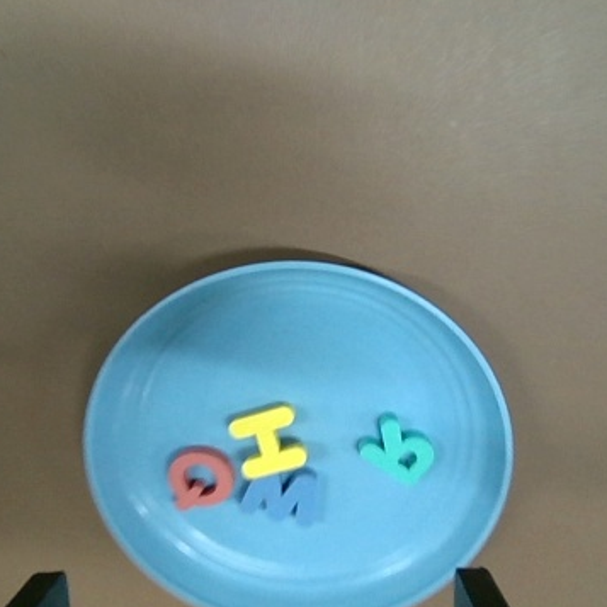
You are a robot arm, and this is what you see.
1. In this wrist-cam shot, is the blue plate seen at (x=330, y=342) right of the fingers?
yes
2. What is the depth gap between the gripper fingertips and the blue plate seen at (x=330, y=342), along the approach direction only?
Something like 0.147 m.
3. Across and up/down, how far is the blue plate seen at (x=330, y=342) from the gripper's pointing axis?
Go 0.023 m to the right and 0.041 m up.
